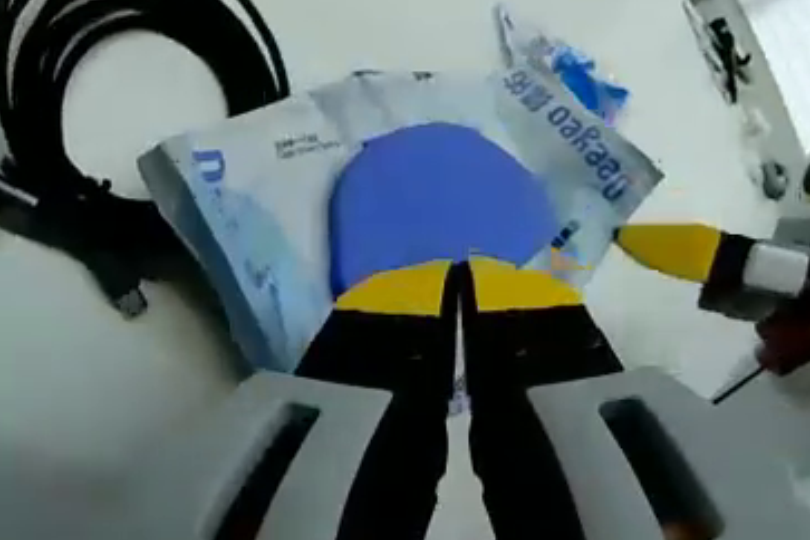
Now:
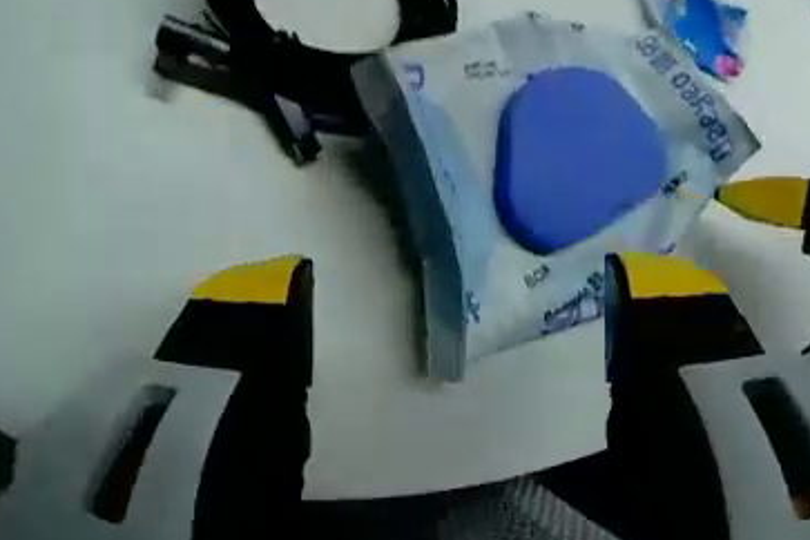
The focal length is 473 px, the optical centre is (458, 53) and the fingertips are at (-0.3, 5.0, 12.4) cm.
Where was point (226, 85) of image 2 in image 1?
[42, 233]
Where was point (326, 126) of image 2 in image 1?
[148, 275]
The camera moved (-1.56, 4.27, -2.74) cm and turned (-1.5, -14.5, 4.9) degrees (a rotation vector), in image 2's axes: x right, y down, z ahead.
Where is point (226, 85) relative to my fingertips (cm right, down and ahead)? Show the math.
Same point in image 1: (42, 233)
Lens distortion: too large to triangulate
Depth by eye ≈ 13.7 cm
Right of the camera ≈ -7.4 cm
Down from the camera ≈ 1.0 cm
From the fingertips = (right, down, depth) - fingertips = (-7.4, 1.0, 13.7) - (-0.3, 5.0, 12.4) = (-7.1, -4.0, 1.3) cm
Would closing now pinch that exact spot? no
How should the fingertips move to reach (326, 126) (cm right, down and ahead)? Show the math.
Same point in image 1: (148, 275)
Lens distortion: too large to triangulate
Depth by eye ≈ 15.1 cm
Right of the camera ≈ -4.4 cm
Down from the camera ≈ 2.4 cm
From the fingertips = (right, down, depth) - fingertips = (-4.4, 2.4, 15.1) - (-0.3, 5.0, 12.4) = (-4.1, -2.6, 2.7) cm
Would closing now pinch that exact spot? no
